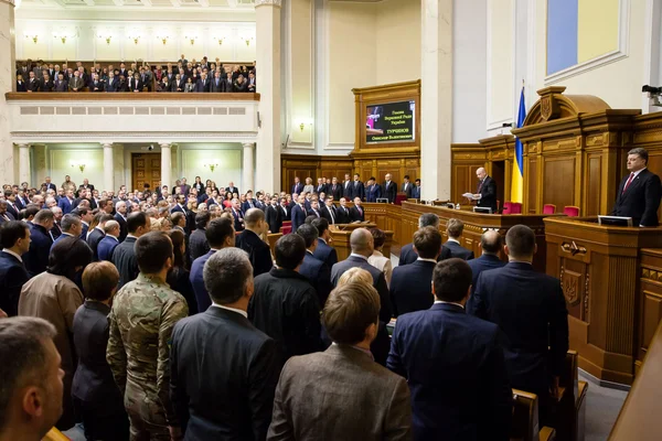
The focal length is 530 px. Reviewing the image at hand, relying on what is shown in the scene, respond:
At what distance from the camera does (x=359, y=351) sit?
174 cm

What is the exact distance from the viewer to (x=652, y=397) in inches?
44.2

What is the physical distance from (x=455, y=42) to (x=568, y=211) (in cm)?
803

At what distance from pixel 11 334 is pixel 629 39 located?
9006mm

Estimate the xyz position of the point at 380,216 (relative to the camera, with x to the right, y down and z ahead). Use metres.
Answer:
(1.36, -0.11, 14.81)

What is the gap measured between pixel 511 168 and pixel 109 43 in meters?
17.5

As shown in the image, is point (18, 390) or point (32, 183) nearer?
point (18, 390)

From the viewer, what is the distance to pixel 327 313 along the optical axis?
71.1 inches

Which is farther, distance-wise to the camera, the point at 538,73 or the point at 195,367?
the point at 538,73

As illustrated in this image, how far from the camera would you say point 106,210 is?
26.2 ft

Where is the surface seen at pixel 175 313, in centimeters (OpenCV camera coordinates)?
(-76, 46, 261)

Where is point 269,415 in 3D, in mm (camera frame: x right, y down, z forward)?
(-231, 735, 2012)

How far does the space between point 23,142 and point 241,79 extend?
7.36m

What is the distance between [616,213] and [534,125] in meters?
4.29

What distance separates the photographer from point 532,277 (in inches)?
115

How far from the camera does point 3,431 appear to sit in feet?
3.59

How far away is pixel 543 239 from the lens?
6941mm

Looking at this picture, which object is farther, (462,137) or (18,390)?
(462,137)

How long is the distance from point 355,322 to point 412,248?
132 inches

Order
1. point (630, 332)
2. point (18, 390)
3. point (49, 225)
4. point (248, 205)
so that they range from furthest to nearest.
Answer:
point (248, 205), point (49, 225), point (630, 332), point (18, 390)

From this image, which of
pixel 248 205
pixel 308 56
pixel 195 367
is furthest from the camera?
pixel 308 56

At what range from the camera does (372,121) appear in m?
17.8

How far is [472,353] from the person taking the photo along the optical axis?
2.12 metres
